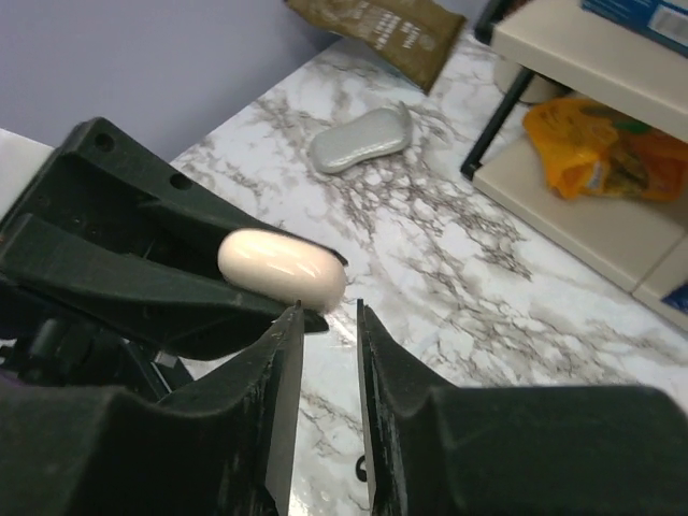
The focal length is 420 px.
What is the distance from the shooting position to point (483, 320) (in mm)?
491

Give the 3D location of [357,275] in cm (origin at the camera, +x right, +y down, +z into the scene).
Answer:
(1.4, 2.0, 54.6)

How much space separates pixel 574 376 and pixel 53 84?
741mm

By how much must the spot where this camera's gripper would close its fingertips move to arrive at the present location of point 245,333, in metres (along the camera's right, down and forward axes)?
(-0.040, 0.014, 0.044)

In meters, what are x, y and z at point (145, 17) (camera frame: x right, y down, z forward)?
(-0.283, -0.341, 0.587)

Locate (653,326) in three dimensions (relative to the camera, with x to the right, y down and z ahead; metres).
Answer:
(0.334, 0.072, 0.455)

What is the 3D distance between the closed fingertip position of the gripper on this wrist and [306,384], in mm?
365

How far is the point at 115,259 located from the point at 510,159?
0.518m

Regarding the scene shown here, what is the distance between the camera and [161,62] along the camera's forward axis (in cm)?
63.8

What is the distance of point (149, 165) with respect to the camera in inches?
7.15

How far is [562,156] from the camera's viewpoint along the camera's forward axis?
47.6 centimetres

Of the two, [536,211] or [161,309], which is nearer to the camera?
[161,309]

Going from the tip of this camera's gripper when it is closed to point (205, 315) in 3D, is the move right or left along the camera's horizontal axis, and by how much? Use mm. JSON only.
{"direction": "left", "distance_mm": 54}

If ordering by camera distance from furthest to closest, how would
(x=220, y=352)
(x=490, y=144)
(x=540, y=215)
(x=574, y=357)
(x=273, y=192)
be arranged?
(x=273, y=192) → (x=490, y=144) → (x=540, y=215) → (x=574, y=357) → (x=220, y=352)

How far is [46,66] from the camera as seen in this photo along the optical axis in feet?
1.786

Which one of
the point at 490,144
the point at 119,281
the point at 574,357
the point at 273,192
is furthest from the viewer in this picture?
the point at 273,192

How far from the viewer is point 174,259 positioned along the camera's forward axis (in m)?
0.206

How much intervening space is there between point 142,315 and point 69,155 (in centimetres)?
7.1

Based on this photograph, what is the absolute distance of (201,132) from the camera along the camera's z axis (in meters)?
0.757

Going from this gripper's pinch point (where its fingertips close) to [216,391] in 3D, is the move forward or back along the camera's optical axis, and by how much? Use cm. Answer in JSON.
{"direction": "back", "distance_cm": 7.3}

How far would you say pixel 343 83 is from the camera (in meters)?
0.729

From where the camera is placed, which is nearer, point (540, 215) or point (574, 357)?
point (574, 357)

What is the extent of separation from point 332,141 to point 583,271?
1.271 feet

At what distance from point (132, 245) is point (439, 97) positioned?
0.600 metres

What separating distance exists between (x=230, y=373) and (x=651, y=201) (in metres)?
0.571

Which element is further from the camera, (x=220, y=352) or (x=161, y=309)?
(x=220, y=352)

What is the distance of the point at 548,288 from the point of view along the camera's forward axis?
49.6 centimetres
